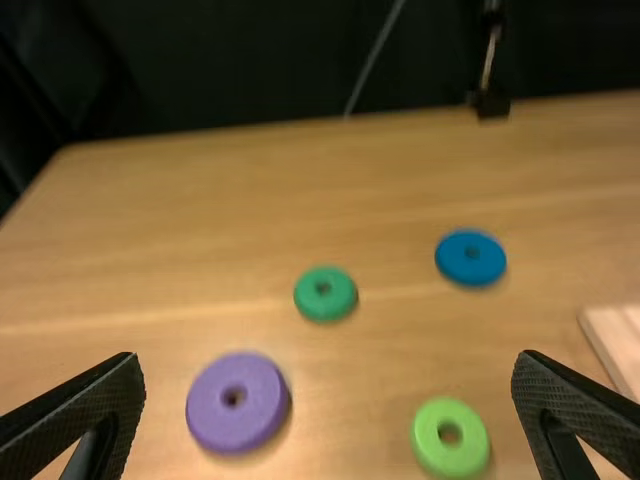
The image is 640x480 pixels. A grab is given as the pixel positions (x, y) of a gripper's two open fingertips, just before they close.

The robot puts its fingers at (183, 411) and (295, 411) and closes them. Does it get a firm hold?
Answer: Yes

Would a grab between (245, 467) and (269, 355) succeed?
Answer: Yes

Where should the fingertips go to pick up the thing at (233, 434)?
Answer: [[184, 440], [288, 373]]

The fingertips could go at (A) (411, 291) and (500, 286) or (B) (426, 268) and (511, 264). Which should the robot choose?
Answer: B

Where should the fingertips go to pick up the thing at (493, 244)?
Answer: [[424, 251], [515, 275]]

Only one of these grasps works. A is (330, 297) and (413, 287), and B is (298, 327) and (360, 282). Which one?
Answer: B

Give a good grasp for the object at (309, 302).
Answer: [[283, 303], [366, 293]]

